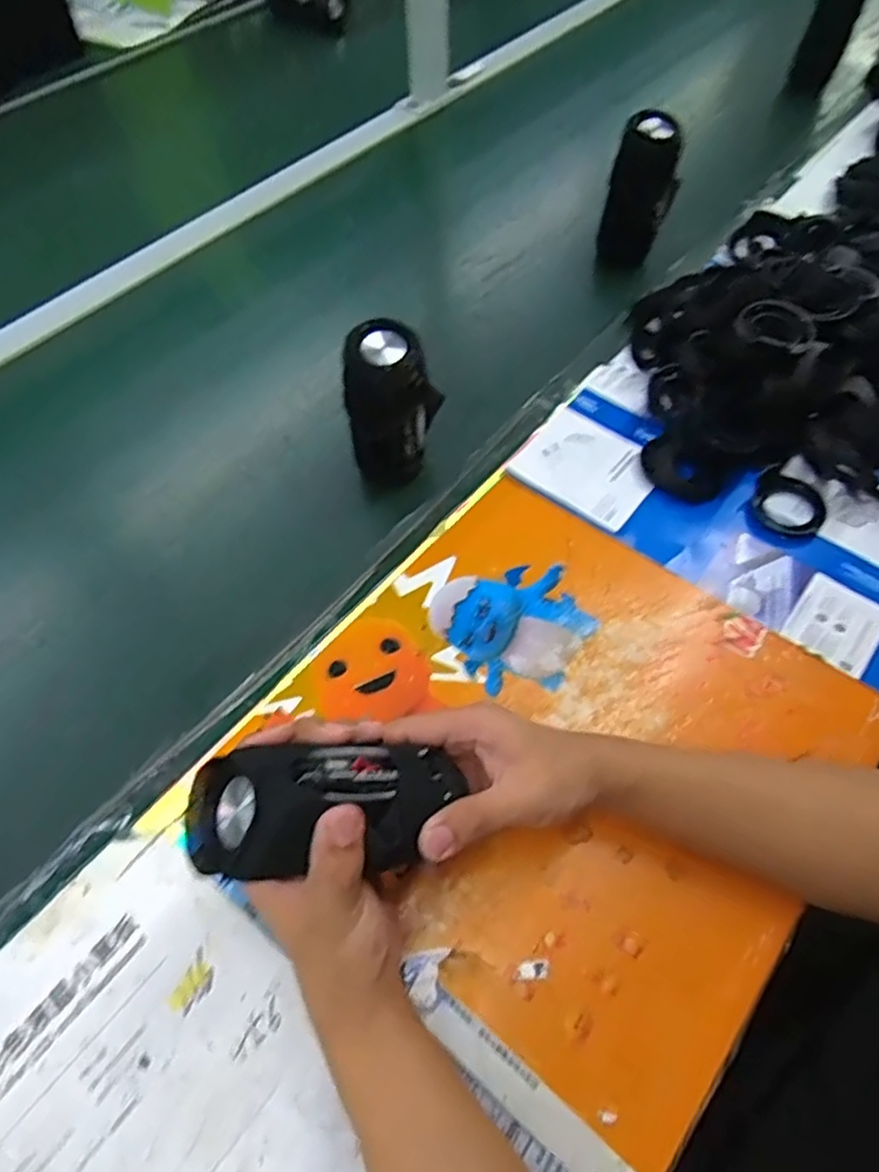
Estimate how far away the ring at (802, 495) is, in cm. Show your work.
Edge pixels: (754, 488), (823, 525)
Physical span ≈ 6.7 cm
Span in the image = √((823 − 754)² + (525 − 488)²) = 78 px
Focal length ≈ 700 px
Distance = focal length × physical span ÷ span in the image = 700 × 6.7 ÷ 78 = 60.1 cm
